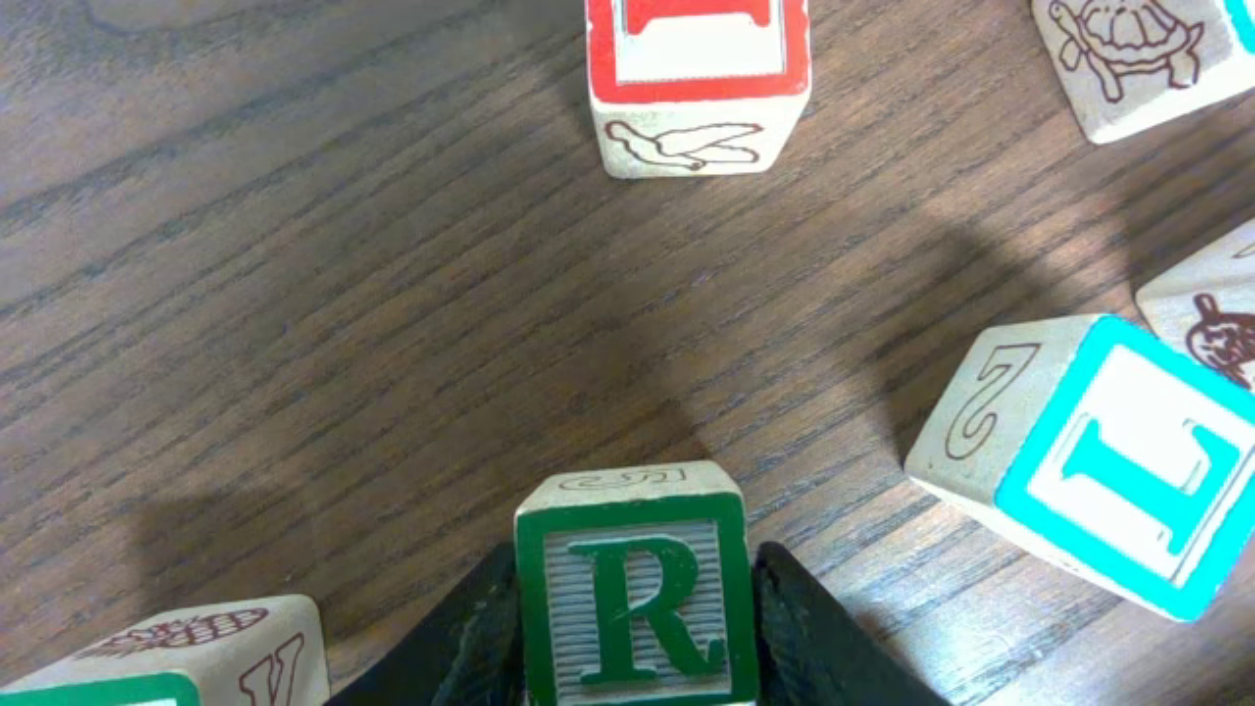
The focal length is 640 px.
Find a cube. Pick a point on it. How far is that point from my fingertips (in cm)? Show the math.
Where the fingertips would meet: at (626, 579), depth ≈ 9.5 cm
Cube: at (630, 532), depth ≈ 8.0 cm
Forward = object depth - fingertip depth = 8.0 - 9.5 = -1.5 cm
Right of the fingertips ≈ 0.1 cm
Down from the fingertips ≈ -1.1 cm
Straight-line distance = √(forward² + right² + down²) = √((-1.5)² + 0.1² + (-1.1)²) = 1.9 cm
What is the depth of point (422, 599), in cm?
11.1
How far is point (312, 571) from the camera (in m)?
0.112
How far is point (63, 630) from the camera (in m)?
0.113
